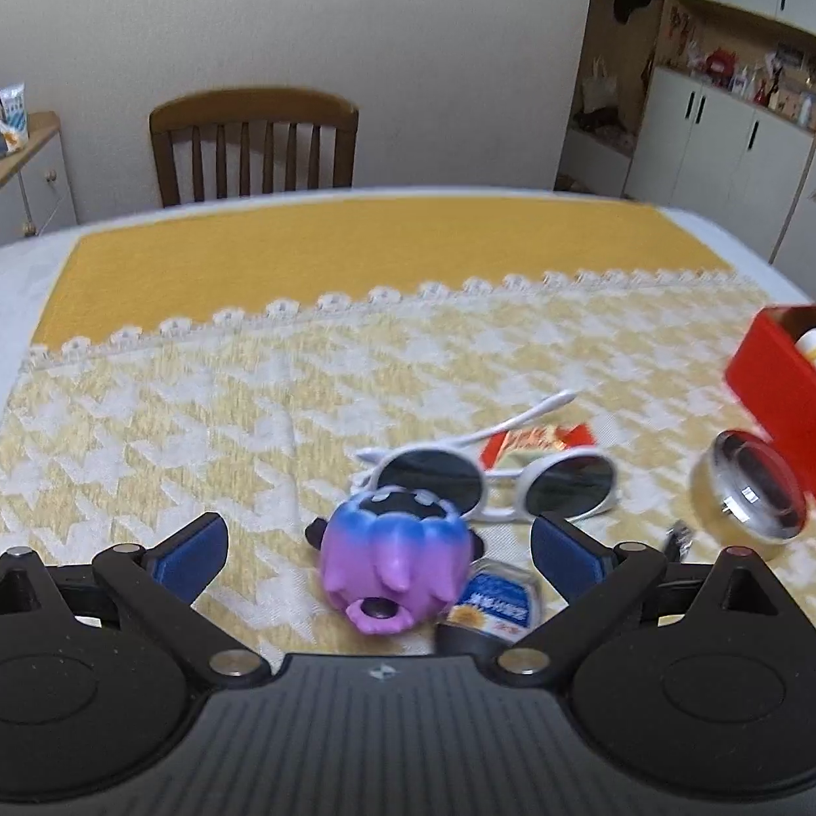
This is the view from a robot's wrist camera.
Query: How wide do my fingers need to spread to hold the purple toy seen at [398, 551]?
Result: 5.3 centimetres
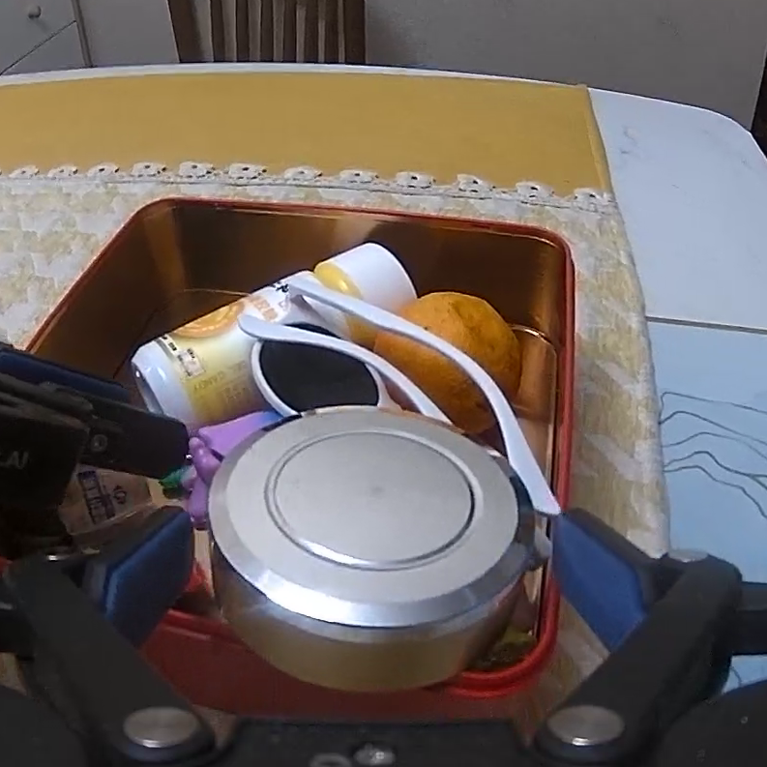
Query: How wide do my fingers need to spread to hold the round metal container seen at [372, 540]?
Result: 6.8 centimetres
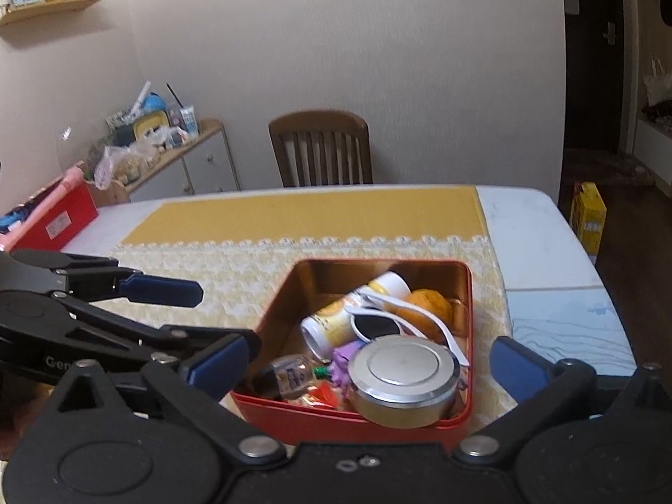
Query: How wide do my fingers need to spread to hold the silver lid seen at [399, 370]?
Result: 7.2 centimetres
